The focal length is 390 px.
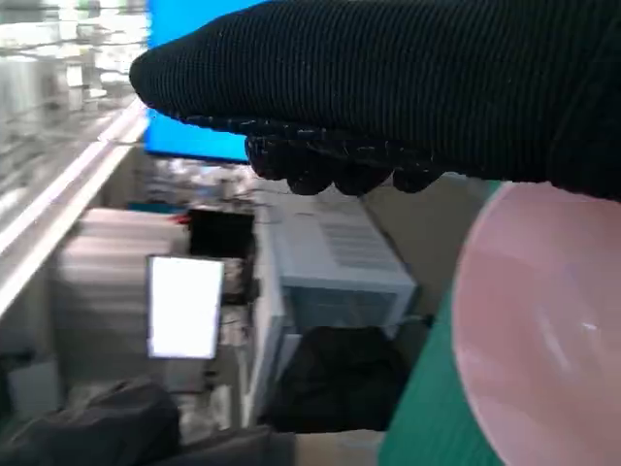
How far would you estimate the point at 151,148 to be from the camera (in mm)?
1116

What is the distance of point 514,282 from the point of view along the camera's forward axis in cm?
27.2

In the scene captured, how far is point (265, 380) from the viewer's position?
58.57 inches

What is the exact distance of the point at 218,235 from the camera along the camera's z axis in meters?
2.065

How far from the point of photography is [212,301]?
1965 mm

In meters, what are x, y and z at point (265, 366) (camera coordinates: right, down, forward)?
(-0.166, 0.507, 1.464)

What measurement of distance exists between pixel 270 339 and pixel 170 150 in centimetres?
73.8

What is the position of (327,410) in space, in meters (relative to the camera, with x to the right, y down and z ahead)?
(0.052, 0.514, 1.119)

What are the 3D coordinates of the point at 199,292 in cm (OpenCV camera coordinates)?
(-54.7, 30.4, 193.6)

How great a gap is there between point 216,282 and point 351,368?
0.923 m

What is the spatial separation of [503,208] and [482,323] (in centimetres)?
8.3

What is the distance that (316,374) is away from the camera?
3.966ft

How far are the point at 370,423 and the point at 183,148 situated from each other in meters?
0.962

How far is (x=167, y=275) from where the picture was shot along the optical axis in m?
1.876

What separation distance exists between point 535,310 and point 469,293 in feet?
0.154

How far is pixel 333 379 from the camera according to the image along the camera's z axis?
1.206 metres

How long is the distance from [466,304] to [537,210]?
3.08 inches

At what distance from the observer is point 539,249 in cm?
26.2
